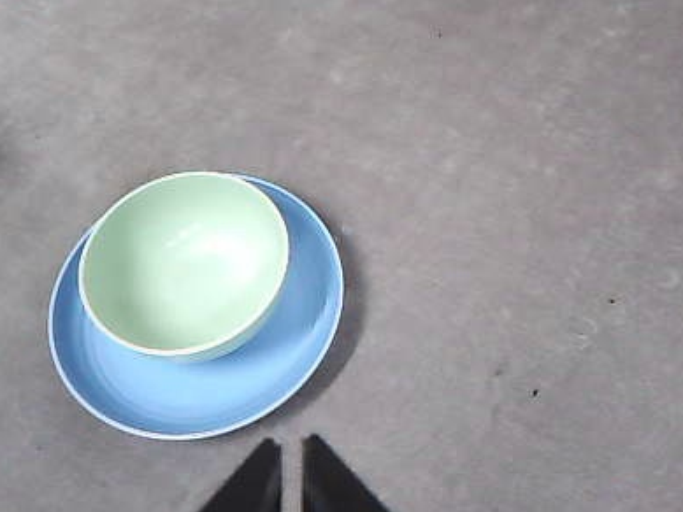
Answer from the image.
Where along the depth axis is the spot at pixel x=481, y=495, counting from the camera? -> 45.8 centimetres
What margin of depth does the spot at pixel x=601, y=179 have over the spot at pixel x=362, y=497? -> 45.8 centimetres
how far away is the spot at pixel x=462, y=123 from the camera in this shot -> 59.4 centimetres
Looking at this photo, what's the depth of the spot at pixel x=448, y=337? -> 50.8 centimetres
